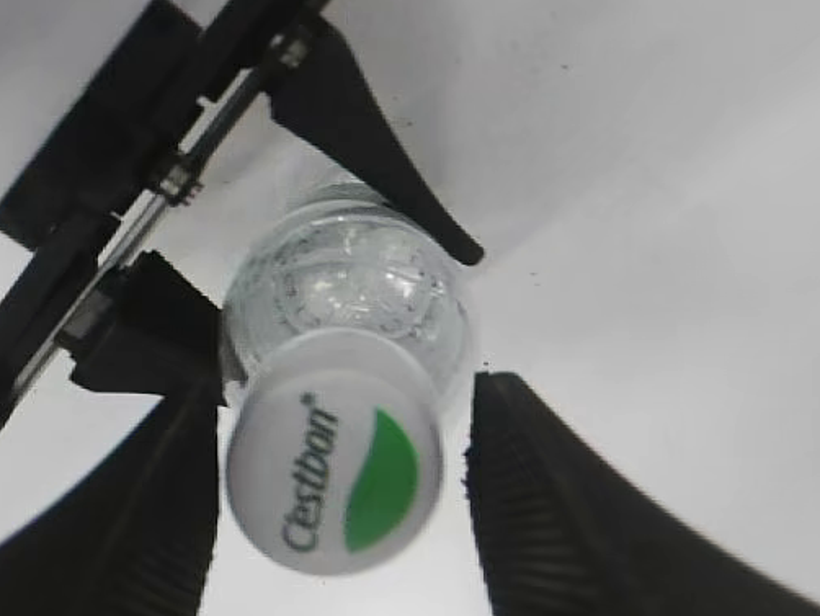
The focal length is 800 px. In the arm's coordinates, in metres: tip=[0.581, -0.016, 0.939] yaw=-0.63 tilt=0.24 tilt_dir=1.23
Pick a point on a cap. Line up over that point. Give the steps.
Cap: pixel (334, 473)
Spot straight below the gripper: (347, 437)
Offset right in the picture ≈ -0.001 m
Offset up in the picture ≈ 0.002 m
Picture right, in the arm's axes = (cos(yaw), sin(yaw)) = (cos(-0.63), sin(-0.63)) = (0.808, -0.589)
Picture up, in the arm's axes = (-sin(yaw), cos(yaw)) = (0.589, 0.808)
Move = offset right * picture right + offset up * picture up = -0.001 * (0.808, -0.589) + 0.002 * (0.589, 0.808) = (0.000, 0.002) m
Target = tip + move = (0.581, -0.016) + (0.000, 0.002) = (0.581, -0.014) m
Distance to move = sqrt(0.000^2 + 0.002^2) = 0.002 m
Lined up to begin with (within 0.02 m)? 0.002 < 0.02, so yes
